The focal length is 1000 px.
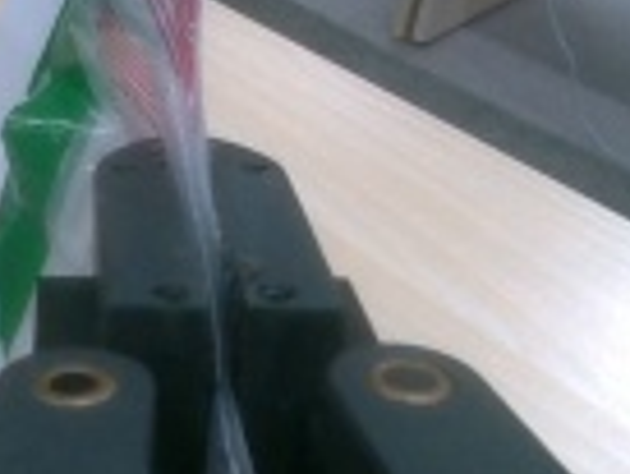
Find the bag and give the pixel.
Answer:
(75, 62)

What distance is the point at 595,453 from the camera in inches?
15.43

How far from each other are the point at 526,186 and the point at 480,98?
1491 millimetres

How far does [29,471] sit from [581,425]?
362mm

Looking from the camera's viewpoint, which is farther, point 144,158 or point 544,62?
point 544,62

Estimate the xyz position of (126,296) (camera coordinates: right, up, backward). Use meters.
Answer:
(-0.015, -0.005, -0.080)

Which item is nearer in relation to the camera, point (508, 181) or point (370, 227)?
point (370, 227)

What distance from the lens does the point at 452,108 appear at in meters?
1.924

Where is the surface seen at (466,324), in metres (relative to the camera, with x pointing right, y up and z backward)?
(0.057, -0.034, -0.428)

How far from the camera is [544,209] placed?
500mm

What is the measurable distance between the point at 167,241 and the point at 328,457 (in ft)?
0.088

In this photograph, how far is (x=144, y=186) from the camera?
102 mm

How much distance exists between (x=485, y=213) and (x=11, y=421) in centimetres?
43.6

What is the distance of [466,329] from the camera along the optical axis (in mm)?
427

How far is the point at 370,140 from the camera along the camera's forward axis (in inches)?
20.37

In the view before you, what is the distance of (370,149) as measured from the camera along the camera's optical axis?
510mm

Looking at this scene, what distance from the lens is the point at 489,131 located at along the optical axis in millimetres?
1896
